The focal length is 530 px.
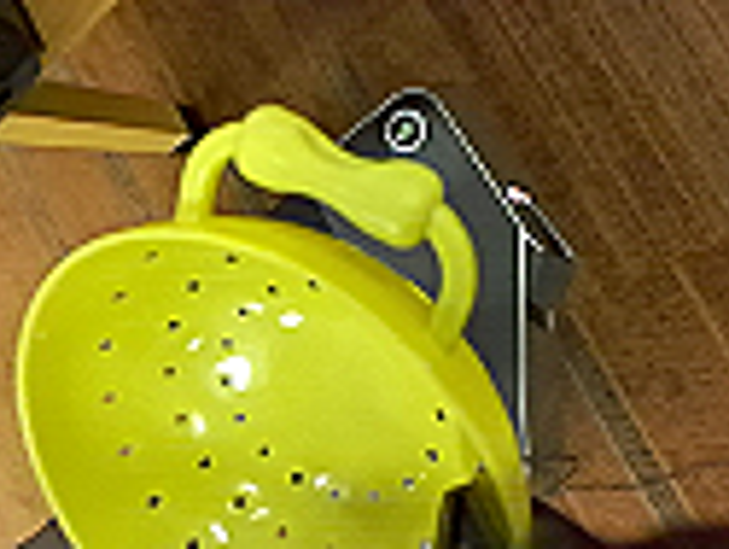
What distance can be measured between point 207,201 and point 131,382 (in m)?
0.06

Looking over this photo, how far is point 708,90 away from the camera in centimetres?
76.8

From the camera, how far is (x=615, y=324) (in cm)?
88.5

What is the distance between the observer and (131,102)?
1009 millimetres

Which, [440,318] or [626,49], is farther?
[626,49]

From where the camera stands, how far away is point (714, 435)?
0.84m

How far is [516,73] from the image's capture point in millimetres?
884

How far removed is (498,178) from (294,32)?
609mm

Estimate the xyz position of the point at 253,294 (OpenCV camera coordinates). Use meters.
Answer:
(-0.032, 0.006, 0.155)

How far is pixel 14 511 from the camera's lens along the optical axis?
6.038ft

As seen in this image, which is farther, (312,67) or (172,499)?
(312,67)

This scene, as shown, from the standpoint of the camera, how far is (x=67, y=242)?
57.70 inches

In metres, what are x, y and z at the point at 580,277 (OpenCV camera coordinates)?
(0.378, 0.005, 0.897)

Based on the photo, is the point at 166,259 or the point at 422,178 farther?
the point at 166,259

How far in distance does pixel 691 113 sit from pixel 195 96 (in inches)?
38.36

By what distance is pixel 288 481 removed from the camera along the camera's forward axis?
0.16 m

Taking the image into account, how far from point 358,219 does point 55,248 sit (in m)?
1.60

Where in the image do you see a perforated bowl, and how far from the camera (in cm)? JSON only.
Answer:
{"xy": [247, 388], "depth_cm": 16.3}
